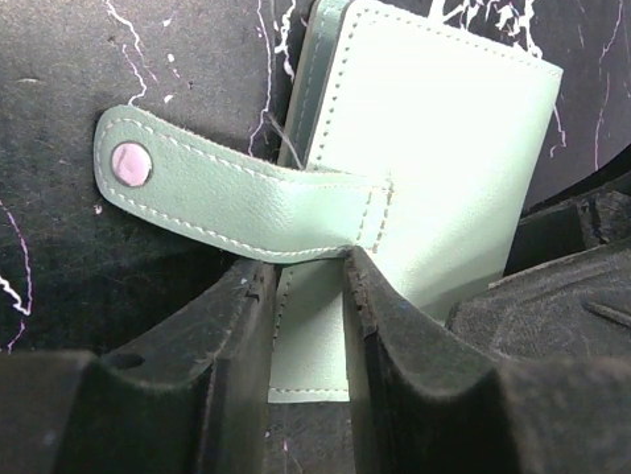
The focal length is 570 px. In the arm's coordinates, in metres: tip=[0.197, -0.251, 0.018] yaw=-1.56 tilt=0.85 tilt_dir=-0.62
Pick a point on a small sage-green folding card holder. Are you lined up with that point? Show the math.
Small sage-green folding card holder: pixel (396, 178)
Spot straight below the gripper: (305, 258)
Offset right in the image ≈ 0.021 m
Offset up in the image ≈ 0.021 m
Image right, in the arm's axes = (cos(yaw), sin(yaw)) = (cos(-1.56), sin(-1.56)) = (0.011, -1.000)
Image up, in the arm's axes = (-sin(yaw), cos(yaw)) = (1.000, 0.011)
Move = offset right · image right + offset up · image up = 0.021 · (0.011, -1.000) + 0.021 · (1.000, 0.011) = (0.021, -0.021) m
Target = tip + move = (0.197, -0.251) + (0.021, -0.021) = (0.218, -0.272) m
Length of the move = √(0.021² + (-0.021)²) = 0.030 m
Lined up (within 0.02 m)? 0.030 ≥ 0.02, so no
